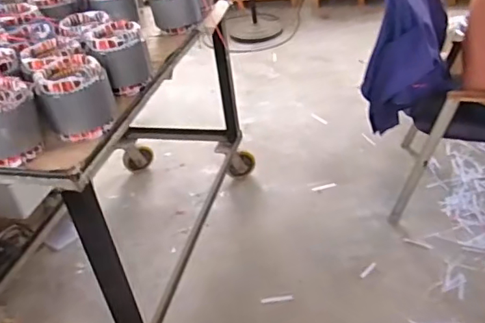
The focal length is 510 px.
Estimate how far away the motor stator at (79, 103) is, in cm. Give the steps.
Edge pixels: (62, 57), (92, 139)
Real size ~ 20.8 cm
Size in the image = sqrt((92 - 62)**2 + (139 - 57)**2) = 87 px
Depth = focal length * real size / size in the image = 510 * 20.8 / 87 = 121.9 cm
